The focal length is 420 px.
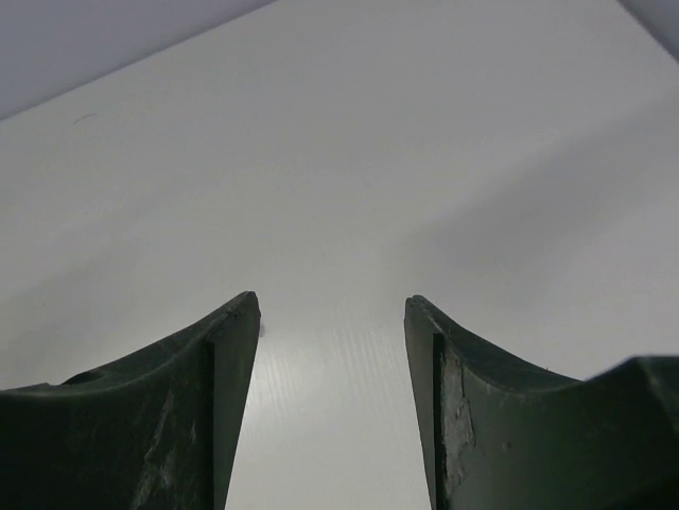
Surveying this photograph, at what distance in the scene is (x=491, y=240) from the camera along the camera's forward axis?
332 mm

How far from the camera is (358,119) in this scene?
417 mm

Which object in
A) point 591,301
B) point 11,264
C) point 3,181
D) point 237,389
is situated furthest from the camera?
point 3,181

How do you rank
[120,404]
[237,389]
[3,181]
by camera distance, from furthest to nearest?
[3,181] → [237,389] → [120,404]

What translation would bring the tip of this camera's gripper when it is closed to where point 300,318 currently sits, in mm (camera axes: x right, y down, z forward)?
(-36, 38, 195)

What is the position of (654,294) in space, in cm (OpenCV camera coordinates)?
(21.4, 3.0, 28.8)

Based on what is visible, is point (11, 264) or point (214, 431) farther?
point (11, 264)

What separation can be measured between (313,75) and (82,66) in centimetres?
32.4

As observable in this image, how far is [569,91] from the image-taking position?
0.371 metres

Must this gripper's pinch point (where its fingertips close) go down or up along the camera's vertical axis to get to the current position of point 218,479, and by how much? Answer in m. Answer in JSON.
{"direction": "down", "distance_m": 0.040}

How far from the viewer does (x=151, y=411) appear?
7.1 centimetres

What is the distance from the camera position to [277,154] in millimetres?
424

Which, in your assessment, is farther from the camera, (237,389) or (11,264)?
(11,264)

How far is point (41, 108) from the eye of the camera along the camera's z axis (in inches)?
22.04

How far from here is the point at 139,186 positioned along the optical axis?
0.455 metres

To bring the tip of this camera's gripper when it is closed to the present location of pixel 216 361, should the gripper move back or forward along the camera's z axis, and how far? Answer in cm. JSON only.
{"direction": "back", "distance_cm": 4.6}

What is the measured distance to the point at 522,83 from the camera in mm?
387

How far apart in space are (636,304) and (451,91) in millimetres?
245

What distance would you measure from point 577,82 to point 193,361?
0.412m

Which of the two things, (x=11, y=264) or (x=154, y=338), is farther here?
(x=11, y=264)

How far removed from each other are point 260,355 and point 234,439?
225 millimetres

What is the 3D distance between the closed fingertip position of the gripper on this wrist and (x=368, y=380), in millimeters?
181

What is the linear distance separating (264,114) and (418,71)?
0.169m

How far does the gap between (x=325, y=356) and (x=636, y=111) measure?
0.329 metres

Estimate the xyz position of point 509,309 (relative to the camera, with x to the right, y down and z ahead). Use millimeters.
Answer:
(120, 43, 307)

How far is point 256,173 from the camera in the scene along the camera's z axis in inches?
16.58

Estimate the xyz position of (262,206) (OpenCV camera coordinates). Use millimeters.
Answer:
(-82, -44, 402)
